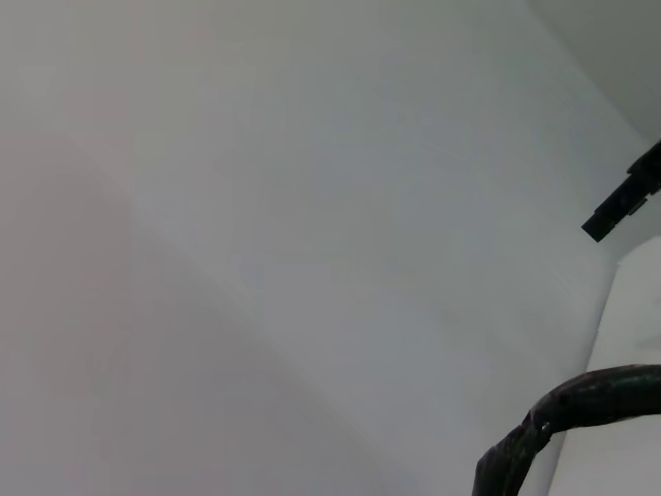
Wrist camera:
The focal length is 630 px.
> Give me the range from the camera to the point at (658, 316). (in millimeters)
About 523 mm
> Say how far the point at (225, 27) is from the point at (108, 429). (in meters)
About 0.304 m
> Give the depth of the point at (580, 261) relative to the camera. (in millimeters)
About 613 mm
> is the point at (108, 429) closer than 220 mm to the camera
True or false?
False
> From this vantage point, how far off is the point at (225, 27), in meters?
About 0.478 m
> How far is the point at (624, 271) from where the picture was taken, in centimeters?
About 63.4 cm
